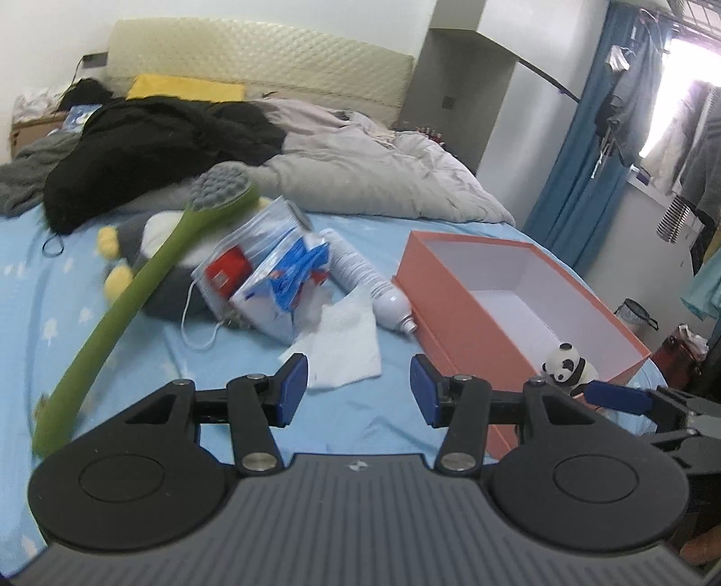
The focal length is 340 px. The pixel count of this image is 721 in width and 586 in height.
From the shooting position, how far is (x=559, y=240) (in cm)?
220.3

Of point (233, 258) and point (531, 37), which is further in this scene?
point (531, 37)

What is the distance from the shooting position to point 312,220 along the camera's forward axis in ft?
2.324

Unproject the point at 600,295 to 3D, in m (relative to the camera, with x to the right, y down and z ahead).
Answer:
(1.786, 0.091, 2.065)

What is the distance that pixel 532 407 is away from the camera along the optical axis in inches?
3.13

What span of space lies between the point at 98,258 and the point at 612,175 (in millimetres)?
2619

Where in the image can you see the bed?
(68, 280)

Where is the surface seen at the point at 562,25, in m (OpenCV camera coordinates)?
(1.301, -1.670, 1.404)

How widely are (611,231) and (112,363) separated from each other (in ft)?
8.909

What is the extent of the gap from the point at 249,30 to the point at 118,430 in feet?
6.729

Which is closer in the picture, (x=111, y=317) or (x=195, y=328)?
(x=111, y=317)

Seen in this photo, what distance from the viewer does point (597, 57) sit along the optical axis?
1.583 m

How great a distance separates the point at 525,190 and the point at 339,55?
5.292 feet

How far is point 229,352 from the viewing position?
38.0 centimetres

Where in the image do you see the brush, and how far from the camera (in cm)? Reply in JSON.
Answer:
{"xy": [149, 275], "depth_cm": 32.5}

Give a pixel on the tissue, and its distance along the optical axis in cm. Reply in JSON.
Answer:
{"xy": [343, 347], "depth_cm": 42.6}

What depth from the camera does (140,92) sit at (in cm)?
122.8

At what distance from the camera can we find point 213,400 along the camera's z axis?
8.9 cm

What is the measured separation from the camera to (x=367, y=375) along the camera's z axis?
1.338 feet

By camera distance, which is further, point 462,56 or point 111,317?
point 462,56
